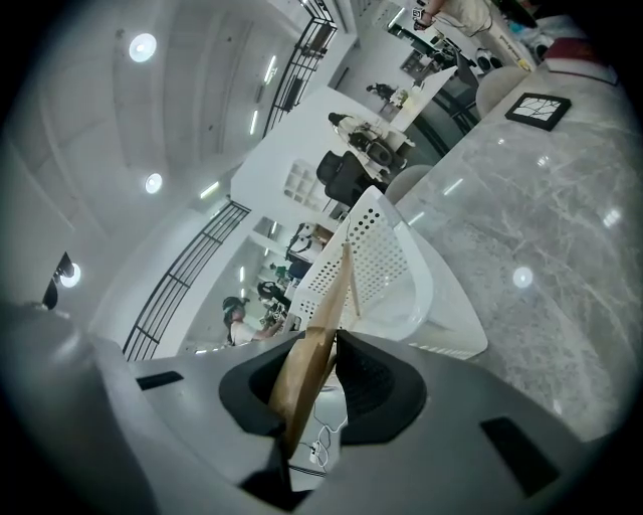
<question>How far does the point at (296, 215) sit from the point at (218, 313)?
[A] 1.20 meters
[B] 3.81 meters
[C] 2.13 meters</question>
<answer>[B]</answer>
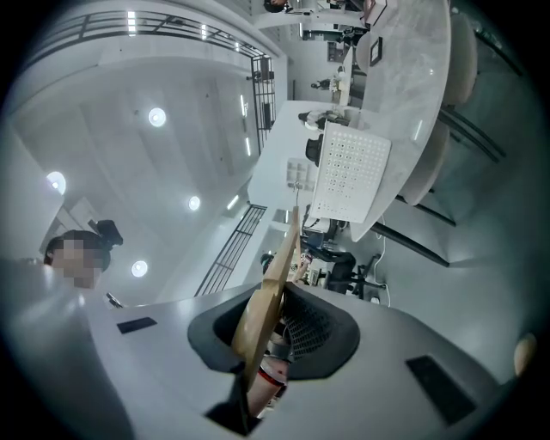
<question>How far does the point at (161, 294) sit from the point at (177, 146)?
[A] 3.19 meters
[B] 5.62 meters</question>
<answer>[B]</answer>
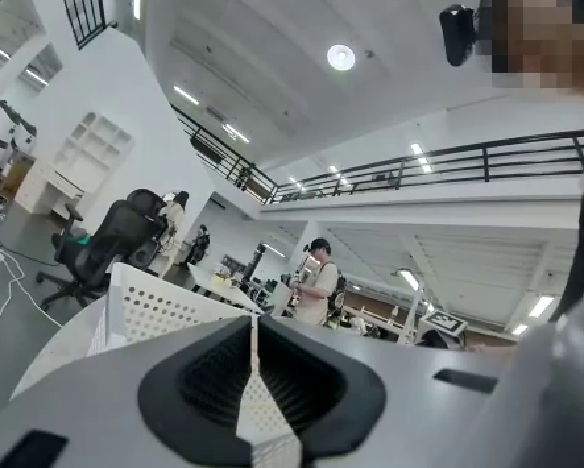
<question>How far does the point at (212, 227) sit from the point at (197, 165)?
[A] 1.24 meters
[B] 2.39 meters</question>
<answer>[B]</answer>
